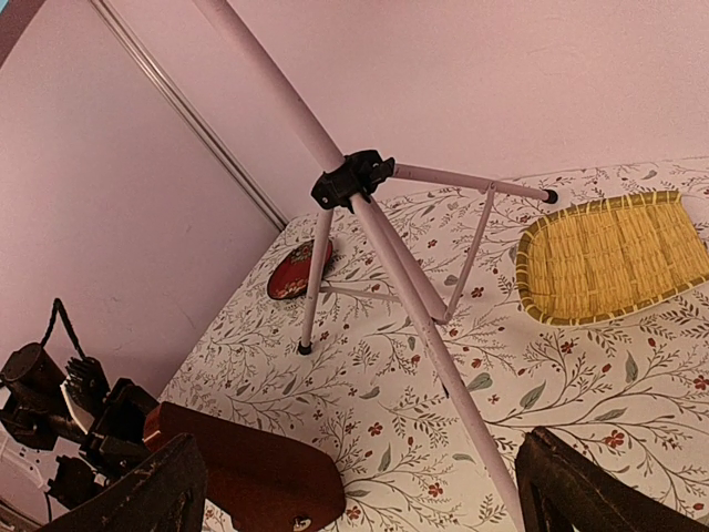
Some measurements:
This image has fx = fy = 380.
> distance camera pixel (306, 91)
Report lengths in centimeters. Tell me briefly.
The distance from the camera to pixel (306, 91) is 63.3 cm.
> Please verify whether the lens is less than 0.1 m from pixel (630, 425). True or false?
false
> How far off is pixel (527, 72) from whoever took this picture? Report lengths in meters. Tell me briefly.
Pixel (527, 72) is at a depth of 0.415 m.
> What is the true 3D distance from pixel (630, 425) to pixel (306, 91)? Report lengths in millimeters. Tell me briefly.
The direct distance between pixel (630, 425) and pixel (306, 91) works out to 675 mm.
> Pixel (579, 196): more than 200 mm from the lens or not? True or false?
true
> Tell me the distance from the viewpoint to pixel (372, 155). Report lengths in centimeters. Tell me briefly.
In camera coordinates, pixel (372, 155) has a depth of 28.7 cm.
